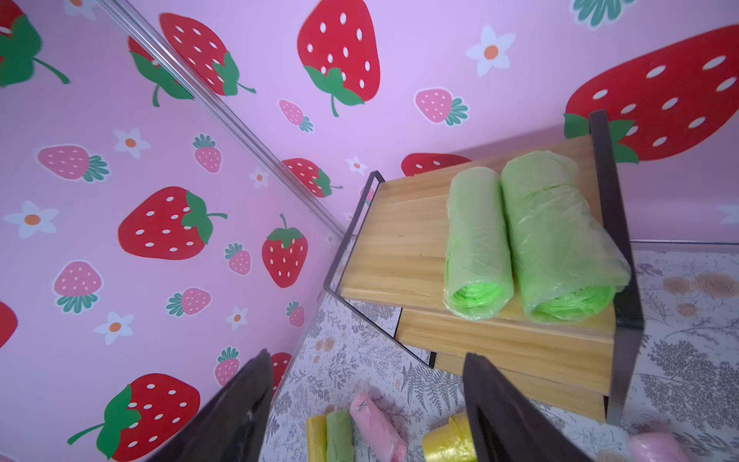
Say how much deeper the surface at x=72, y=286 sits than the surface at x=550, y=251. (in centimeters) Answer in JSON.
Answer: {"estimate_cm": 33.8}
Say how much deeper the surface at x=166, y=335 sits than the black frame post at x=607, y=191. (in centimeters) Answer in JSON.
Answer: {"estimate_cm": 41.8}
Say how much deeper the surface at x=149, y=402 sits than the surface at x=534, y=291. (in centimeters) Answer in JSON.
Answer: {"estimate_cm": 42.5}
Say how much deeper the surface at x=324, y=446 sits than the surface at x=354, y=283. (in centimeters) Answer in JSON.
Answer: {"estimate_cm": 21.7}
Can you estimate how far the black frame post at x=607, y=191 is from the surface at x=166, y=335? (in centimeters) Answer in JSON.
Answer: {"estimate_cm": 84.0}
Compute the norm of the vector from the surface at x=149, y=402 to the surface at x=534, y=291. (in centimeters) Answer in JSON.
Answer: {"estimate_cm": 82.4}
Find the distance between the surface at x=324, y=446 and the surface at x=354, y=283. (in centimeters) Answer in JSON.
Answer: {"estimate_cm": 44.2}
